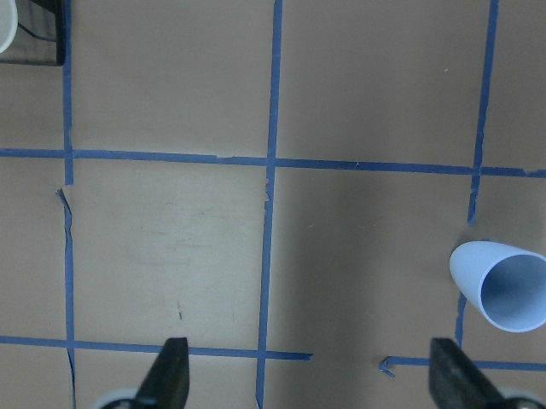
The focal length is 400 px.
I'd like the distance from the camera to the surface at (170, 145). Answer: Approximately 0.465 m
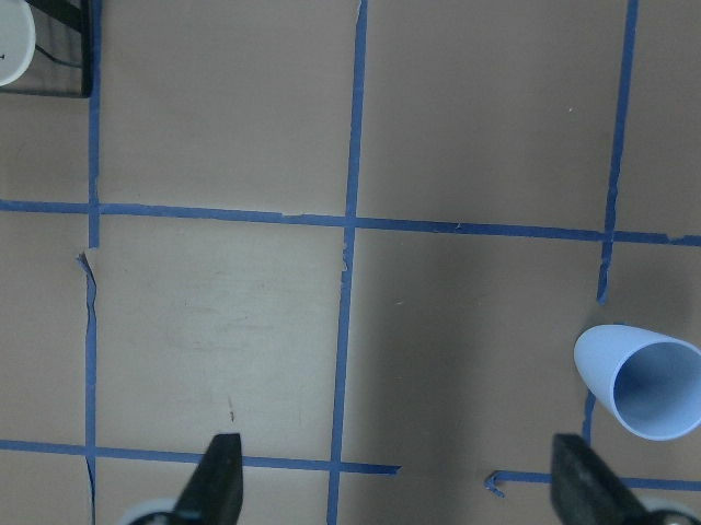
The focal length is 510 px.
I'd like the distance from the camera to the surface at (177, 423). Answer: Approximately 0.493 m
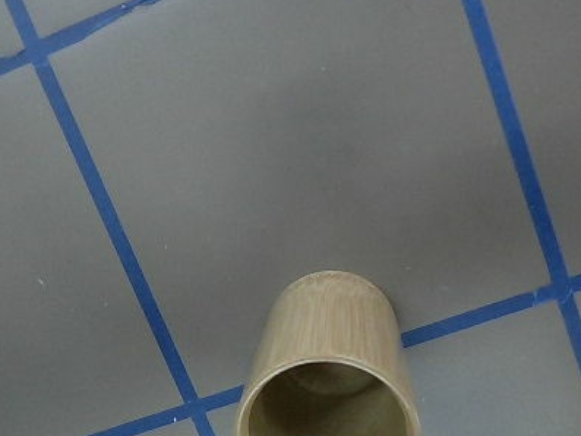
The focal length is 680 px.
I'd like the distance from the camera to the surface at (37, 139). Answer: Approximately 0.408 m
